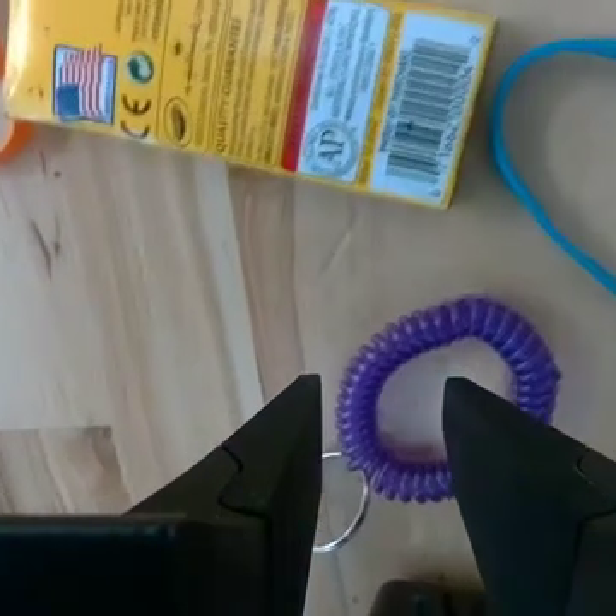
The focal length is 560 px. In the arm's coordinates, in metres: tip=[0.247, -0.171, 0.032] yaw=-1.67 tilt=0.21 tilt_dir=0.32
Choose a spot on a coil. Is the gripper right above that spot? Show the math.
Coil: at (370, 428)
Spot straight below the gripper: (379, 381)
Offset right in the picture ≈ -0.003 m
Offset up in the picture ≈ -0.012 m
Picture right, in the arm's axes = (cos(yaw), sin(yaw)) = (cos(-1.67), sin(-1.67)) = (-0.099, -0.995)
Picture up, in the arm's axes = (-sin(yaw), cos(yaw)) = (0.995, -0.099)
Move = offset right × picture right + offset up × picture up = -0.003 × (-0.099, -0.995) + (-0.012) × (0.995, -0.099) = (-0.012, 0.004) m
New position = tip + move = (0.247, -0.171) + (-0.012, 0.004) = (0.235, -0.167) m
Distance to move = √((-0.012)² + 0.004²) = 0.013 m
Lined up (within 0.02 m)? 0.013 < 0.02, so yes
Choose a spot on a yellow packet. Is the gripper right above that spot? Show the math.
Yellow packet: at (259, 77)
Spot straight below the gripper: (379, 381)
Offset right in the picture ≈ -0.025 m
Offset up in the picture ≈ 0.065 m
Picture right, in the arm's axes = (cos(yaw), sin(yaw)) = (cos(-1.67), sin(-1.67)) = (-0.099, -0.995)
Picture up, in the arm's axes = (-sin(yaw), cos(yaw)) = (0.995, -0.099)
Move = offset right × picture right + offset up × picture up = -0.025 × (-0.099, -0.995) + 0.065 × (0.995, -0.099) = (0.067, 0.018) m
New position = tip + move = (0.247, -0.171) + (0.067, 0.018) = (0.314, -0.153) m
Distance to move = √(0.067² + 0.018²) = 0.069 m
Lined up (within 0.02 m)? 0.069 ≥ 0.02, so no
